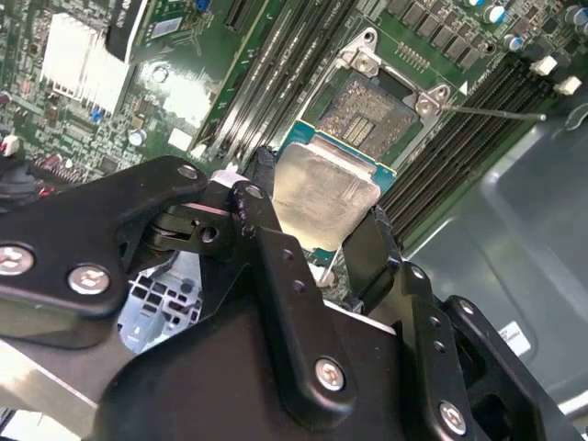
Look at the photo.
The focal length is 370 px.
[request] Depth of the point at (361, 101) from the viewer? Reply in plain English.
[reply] It's roughly 22.0 cm from the lens.
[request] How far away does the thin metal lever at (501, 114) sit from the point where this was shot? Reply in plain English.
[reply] About 21.8 cm from the camera.
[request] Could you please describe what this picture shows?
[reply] Black mechanical fingers are holding a processor with a silver metal top near an open socket on a green computer motherboard.
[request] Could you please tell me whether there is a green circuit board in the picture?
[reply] Yes, there is.
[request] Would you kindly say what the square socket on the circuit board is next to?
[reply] The socket is between two banks of long, dark memory slots.
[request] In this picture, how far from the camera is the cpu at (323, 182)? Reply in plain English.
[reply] 14.0 cm from the camera.
